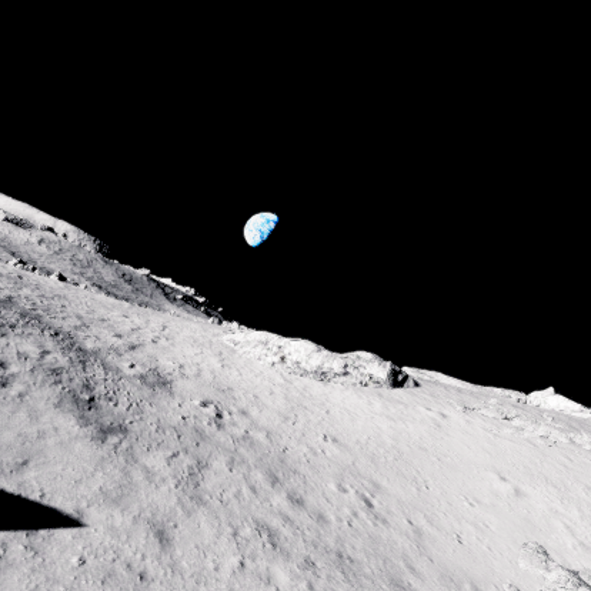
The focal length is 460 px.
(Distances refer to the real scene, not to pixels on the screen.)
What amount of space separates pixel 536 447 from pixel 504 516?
31.5ft

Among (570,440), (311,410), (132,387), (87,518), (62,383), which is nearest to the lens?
(87,518)

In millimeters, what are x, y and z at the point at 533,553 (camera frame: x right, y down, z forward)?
(8412, 9172, 14630)

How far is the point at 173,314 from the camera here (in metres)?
50.4

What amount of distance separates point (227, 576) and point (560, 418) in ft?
106

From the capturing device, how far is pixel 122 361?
22.7m

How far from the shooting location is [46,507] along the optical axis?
33.0ft

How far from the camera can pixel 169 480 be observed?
13.1 m

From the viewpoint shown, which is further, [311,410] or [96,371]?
[311,410]

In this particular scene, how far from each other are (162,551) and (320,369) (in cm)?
2220

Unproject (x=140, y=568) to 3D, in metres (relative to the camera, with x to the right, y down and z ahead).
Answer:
(-3.26, 5.82, 9.18)

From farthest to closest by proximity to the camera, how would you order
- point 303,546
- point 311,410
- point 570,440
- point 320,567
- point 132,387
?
point 570,440
point 311,410
point 132,387
point 303,546
point 320,567

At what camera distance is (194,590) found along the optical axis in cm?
910

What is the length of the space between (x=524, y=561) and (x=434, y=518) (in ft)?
10.6

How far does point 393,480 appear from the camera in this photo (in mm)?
18262

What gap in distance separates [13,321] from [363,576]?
765 inches

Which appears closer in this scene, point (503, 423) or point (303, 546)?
point (303, 546)

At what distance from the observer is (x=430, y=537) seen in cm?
1450

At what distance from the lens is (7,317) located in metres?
22.6

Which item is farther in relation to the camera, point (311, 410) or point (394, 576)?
point (311, 410)

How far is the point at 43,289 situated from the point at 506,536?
36.7 meters

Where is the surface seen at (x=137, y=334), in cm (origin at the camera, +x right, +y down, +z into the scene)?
(-1049, 294, 3123)

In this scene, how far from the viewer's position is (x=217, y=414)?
20.0 metres
